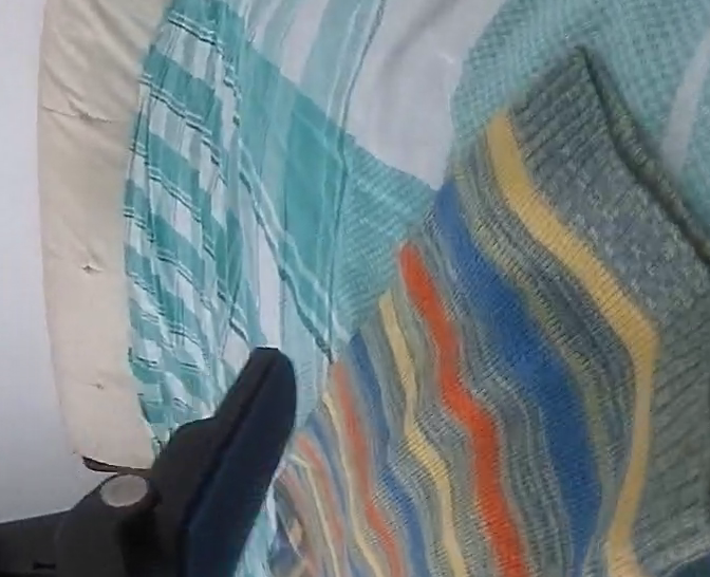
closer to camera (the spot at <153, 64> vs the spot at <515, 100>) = The spot at <515, 100>
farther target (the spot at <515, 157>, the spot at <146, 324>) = The spot at <146, 324>
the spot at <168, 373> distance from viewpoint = 68.5 inches
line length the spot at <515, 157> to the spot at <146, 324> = 70.1 inches
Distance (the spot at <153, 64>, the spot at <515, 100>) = 62.0 inches
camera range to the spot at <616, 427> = 3.9 inches
